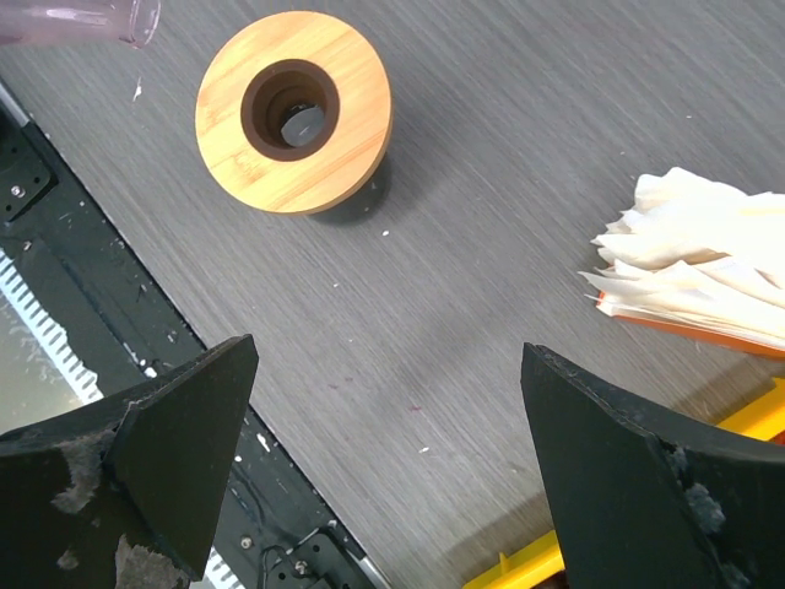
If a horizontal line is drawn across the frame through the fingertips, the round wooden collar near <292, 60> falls above it.
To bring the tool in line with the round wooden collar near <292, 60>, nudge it left.
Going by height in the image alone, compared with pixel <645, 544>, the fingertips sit higher.
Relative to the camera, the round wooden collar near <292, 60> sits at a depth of 0.280 m.
